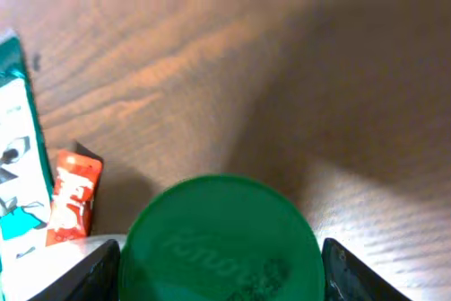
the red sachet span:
0.07 meters.
